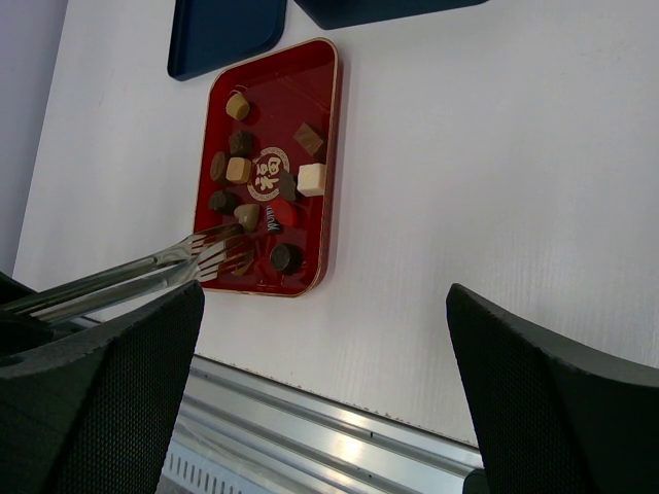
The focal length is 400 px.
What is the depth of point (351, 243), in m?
0.342
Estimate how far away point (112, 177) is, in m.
0.570
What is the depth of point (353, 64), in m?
0.368
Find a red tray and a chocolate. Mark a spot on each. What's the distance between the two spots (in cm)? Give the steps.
Red tray: pixel (291, 86), depth ≈ 40.4 cm
Chocolate: pixel (284, 256), depth ≈ 35.8 cm
Gap across the image ≈ 16.9 cm
Depth gap = 40.4 - 35.8 = 4.6 cm
Total distance = √(gap across the image² + depth gap²) = √(16.9² + 4.6²) = 17.5 cm
